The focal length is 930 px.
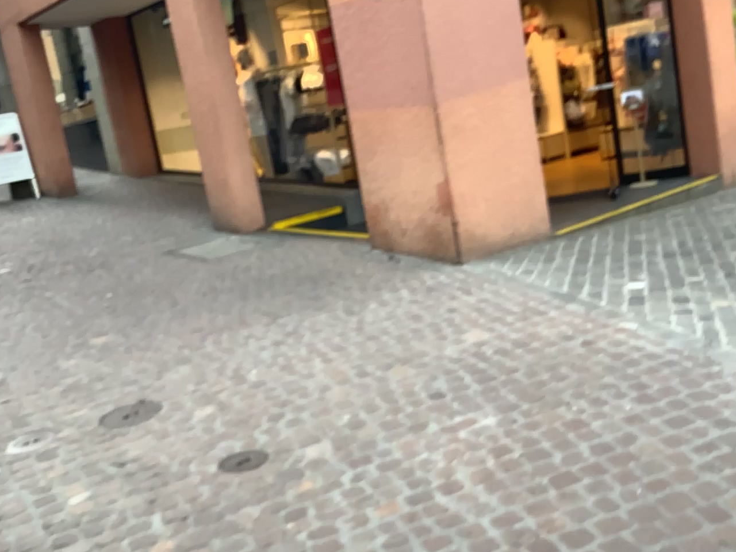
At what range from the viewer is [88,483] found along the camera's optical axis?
143 inches

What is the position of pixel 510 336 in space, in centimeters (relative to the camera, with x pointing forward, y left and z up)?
(446, -69, -29)

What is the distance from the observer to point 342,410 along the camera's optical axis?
3929 millimetres

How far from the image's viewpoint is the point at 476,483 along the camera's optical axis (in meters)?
3.10

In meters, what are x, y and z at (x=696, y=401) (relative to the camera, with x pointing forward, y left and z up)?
(3.41, -1.20, -0.46)

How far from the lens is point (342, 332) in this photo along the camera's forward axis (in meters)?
4.98

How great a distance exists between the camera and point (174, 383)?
4.59 metres

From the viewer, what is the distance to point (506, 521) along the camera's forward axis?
2825mm

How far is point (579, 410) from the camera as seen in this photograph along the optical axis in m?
3.51

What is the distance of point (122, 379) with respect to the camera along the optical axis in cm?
479

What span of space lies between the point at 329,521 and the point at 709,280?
2.80 m

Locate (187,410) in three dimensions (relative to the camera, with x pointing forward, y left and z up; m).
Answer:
(4.23, 0.82, -0.61)

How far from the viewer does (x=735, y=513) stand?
2.64 m
